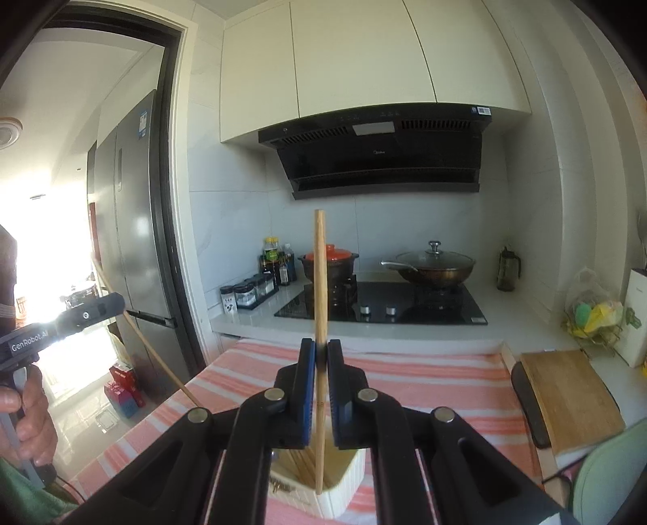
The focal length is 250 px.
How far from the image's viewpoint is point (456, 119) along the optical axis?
0.620 m

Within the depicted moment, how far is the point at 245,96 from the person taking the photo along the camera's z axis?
80.8 centimetres

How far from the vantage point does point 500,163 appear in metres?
0.858

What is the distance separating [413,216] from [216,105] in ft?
3.465

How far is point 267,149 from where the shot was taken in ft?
3.854

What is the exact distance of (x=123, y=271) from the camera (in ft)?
3.342

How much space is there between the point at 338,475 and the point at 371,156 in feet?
3.429

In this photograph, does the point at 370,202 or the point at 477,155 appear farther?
the point at 370,202

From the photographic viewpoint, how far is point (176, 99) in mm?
623

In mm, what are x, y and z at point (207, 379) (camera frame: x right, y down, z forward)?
(-321, 289, 623)

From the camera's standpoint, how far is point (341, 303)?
0.954 m

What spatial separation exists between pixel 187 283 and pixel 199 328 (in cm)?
18.1

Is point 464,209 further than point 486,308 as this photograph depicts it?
Yes

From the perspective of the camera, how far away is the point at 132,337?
1.183m

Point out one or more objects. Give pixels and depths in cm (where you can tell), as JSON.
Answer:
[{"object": "wooden cutting board", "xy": [570, 399]}, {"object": "grey fridge", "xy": [134, 225], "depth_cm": 88.5}, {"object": "lidded wok", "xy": [435, 266], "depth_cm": 76.3}]

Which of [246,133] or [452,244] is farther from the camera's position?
[452,244]

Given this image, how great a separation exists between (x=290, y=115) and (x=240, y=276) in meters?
0.723

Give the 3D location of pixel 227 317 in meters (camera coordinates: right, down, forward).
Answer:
(-0.360, 0.151, 0.923)
